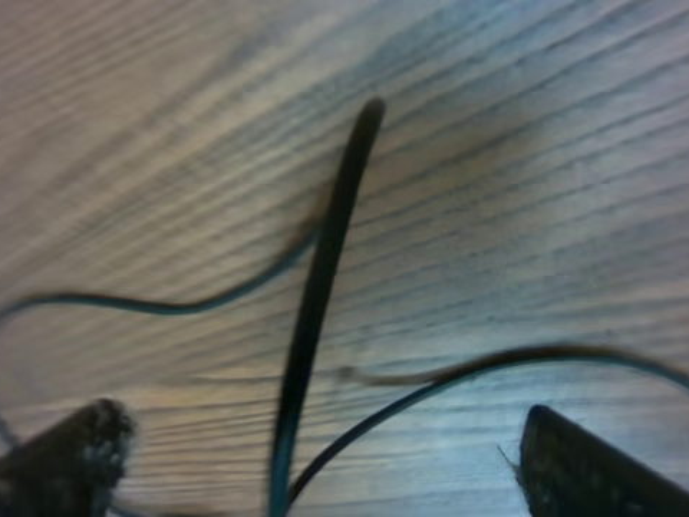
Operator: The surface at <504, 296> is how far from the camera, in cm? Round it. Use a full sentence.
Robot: The surface at <504, 296> lies at roughly 17 cm from the camera.
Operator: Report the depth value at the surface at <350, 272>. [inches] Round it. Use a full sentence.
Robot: Measured from the camera, the surface at <350, 272> is 7 in away.
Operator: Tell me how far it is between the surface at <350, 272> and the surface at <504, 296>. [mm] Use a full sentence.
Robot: The vector from the surface at <350, 272> to the surface at <504, 296> has a length of 55 mm.
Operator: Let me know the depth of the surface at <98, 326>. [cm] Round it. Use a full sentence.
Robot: From the lens, the surface at <98, 326> is about 21 cm away.
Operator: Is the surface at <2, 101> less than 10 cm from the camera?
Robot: no
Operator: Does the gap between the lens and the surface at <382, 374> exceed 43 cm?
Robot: no
